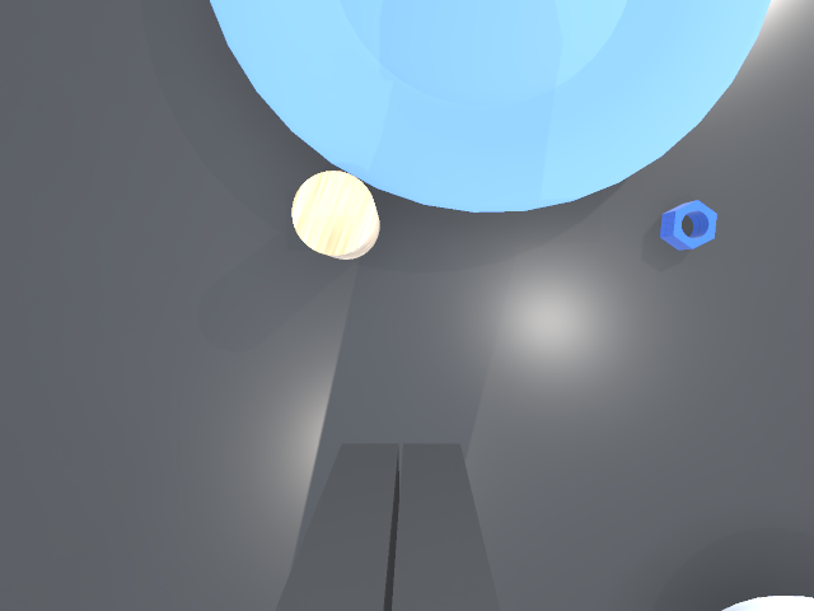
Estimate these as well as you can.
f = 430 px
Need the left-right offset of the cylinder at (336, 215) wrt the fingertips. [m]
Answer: 0.027 m left
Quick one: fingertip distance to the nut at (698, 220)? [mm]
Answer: approximately 189 mm
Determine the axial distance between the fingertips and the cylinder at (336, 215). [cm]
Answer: approximately 6.7 cm
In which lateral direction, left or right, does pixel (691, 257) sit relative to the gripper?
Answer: right
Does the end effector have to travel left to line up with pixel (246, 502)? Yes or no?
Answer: yes
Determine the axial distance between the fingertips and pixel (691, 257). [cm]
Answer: approximately 11.3 cm
